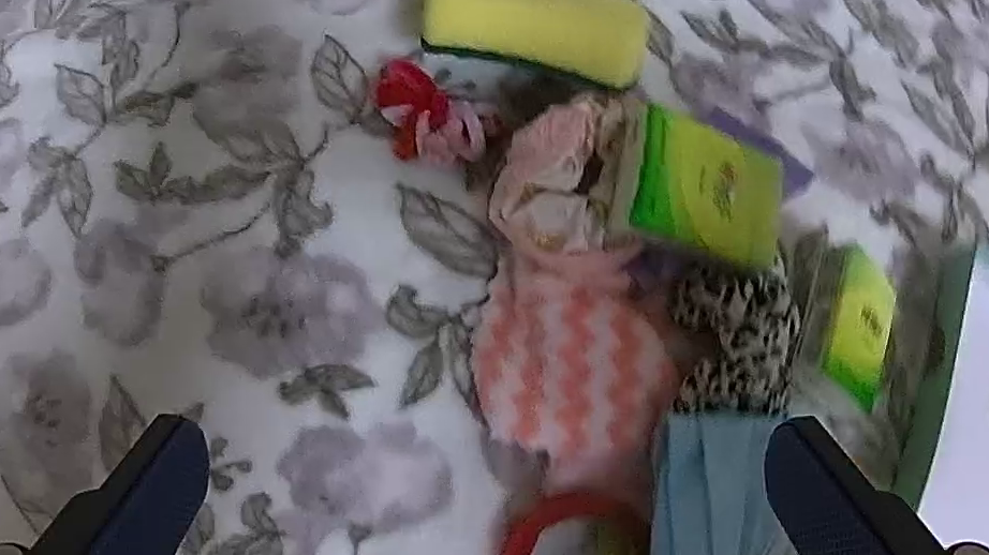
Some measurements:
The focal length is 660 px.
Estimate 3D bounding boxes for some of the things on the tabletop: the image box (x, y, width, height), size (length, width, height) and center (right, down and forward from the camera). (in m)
1. red hair tie: [373, 59, 124, 108]; [0.057, 0.033, 0.023]; [-0.030, -0.066, 0.278] m

